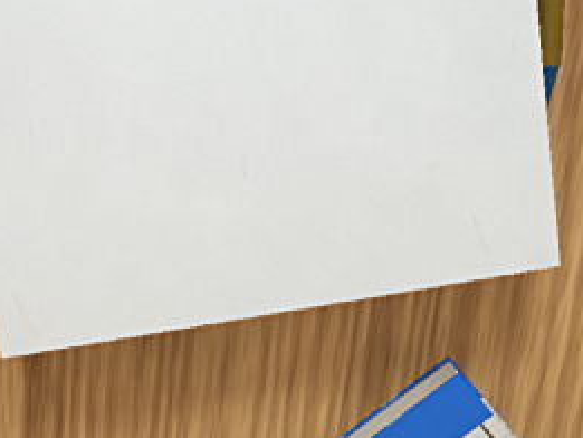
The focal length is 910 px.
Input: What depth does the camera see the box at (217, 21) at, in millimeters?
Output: about 351 millimeters
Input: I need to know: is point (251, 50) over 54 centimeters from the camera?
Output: no
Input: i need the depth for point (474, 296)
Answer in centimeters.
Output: about 44.9 centimeters
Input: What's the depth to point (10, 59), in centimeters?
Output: about 35.0 centimeters
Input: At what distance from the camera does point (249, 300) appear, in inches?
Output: about 14.7 inches
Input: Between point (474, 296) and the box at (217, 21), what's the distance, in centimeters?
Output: about 19.0 centimeters
